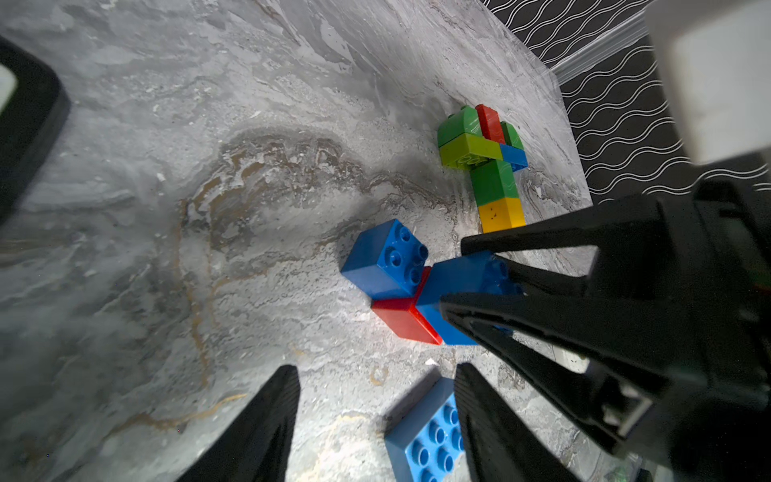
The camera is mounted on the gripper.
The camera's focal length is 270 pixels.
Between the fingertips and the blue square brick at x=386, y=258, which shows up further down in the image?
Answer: the fingertips
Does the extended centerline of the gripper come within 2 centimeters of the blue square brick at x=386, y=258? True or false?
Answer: true
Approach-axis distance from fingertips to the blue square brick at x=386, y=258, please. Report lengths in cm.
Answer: 6.2 centimeters
